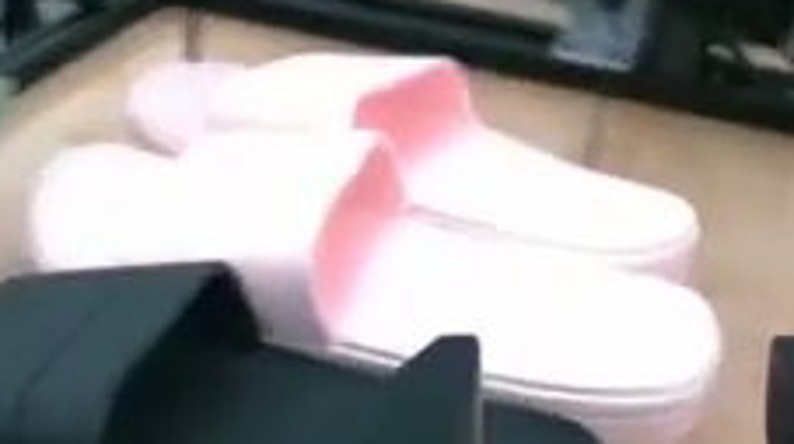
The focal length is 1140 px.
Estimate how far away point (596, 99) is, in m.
0.766
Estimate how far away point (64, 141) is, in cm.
59.7
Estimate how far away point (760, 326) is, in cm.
54.5
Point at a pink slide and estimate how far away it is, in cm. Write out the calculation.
Pixel: (271, 204)
Opposite edges: (57, 157), (716, 360)
Size in pixels = √((716 - 57)² + (360 - 157)²) = 690 px
Real size ≈ 23.7 cm
Distance = focal length · real size / size in pixels = 1140 · 23.7 / 690 = 39.2 cm
